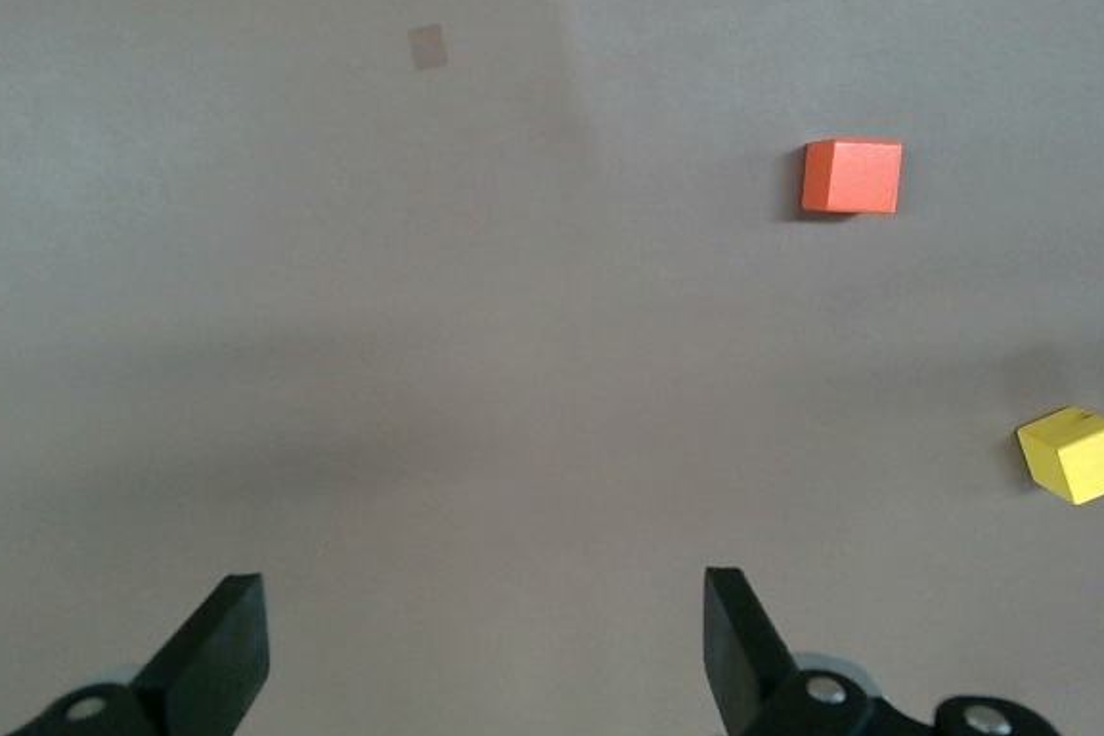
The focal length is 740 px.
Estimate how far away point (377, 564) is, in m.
0.593
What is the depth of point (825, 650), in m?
0.617
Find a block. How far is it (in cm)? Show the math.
Position in the image: (1076, 450)
Opposite edges: (1060, 411), (1095, 498)
Size in the image = √((1095 − 1060)² + (498 − 411)²) = 94 px
True size ≈ 6.7 cm
Depth = focal length × true size / size in the image = 740 × 6.7 / 94 = 52.7 cm
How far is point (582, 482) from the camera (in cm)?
58.6
